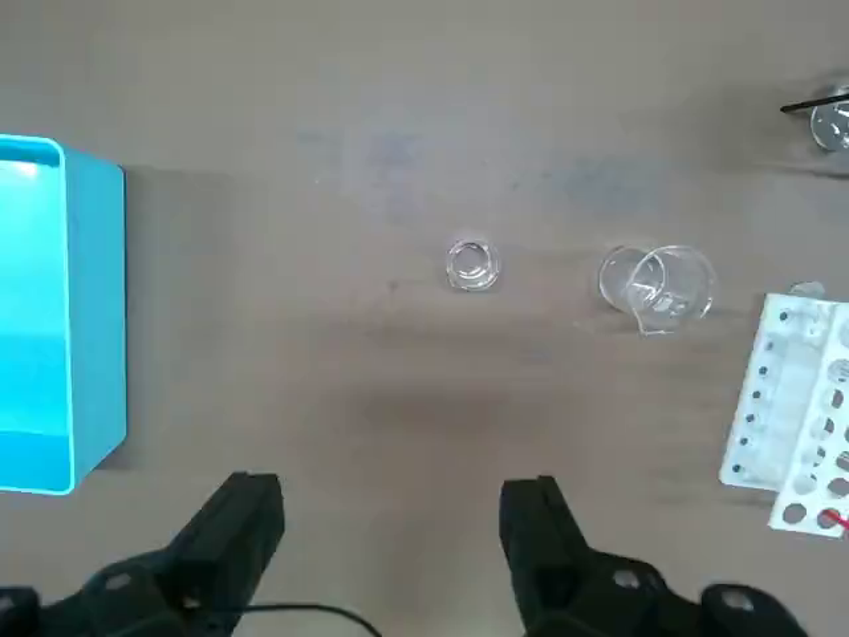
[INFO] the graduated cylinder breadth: 12.5 cm.
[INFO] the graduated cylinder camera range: 54.2 cm.
